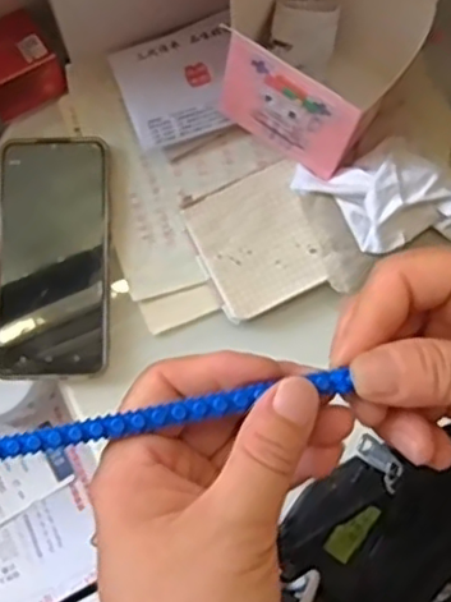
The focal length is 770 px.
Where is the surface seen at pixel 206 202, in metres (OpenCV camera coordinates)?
(-0.014, -0.068, 0.520)

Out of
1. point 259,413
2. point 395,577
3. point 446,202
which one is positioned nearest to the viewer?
point 259,413

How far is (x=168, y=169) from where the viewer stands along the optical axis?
1.757 ft

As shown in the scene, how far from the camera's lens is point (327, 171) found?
504 mm

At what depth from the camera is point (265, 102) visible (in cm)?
47.3

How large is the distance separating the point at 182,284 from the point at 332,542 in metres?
0.205

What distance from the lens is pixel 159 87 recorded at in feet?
1.713

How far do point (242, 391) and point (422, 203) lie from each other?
10.47 inches

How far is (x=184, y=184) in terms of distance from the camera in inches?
21.05

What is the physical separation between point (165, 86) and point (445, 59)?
0.670 feet

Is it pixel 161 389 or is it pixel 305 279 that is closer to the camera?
pixel 161 389

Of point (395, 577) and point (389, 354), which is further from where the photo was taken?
point (395, 577)

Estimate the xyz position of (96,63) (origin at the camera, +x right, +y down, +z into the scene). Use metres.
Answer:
(-0.093, -0.172, 0.534)

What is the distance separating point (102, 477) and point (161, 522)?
0.092 ft

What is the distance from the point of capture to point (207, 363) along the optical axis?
26.8 centimetres

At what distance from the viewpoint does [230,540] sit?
0.235m

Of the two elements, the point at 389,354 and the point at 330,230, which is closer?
the point at 389,354

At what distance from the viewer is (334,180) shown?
49.6 centimetres

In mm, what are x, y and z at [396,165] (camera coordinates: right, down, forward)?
(106, -85, 481)

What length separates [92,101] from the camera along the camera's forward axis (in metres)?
0.535

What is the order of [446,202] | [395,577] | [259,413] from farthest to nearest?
[446,202] → [395,577] → [259,413]

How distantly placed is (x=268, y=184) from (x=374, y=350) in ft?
0.912

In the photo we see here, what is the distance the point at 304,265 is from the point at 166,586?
1.006 ft
